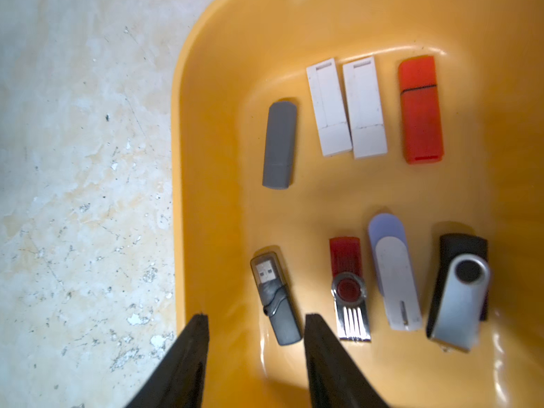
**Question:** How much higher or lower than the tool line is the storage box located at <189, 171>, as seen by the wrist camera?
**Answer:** Up 4.4 centimeters.

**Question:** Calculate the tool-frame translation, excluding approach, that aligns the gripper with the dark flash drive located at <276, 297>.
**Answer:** Right 1.8 centimeters, down 3.4 centimeters.

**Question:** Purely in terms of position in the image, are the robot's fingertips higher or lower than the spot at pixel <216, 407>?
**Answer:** Higher.

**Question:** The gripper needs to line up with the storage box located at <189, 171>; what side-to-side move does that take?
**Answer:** Left 3.1 centimeters.

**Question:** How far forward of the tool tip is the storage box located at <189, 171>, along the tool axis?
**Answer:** 5.1 centimeters.

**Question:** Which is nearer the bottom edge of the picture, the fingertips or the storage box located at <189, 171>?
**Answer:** The fingertips.

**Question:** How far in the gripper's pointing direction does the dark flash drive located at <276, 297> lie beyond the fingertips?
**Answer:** 4.5 centimeters.

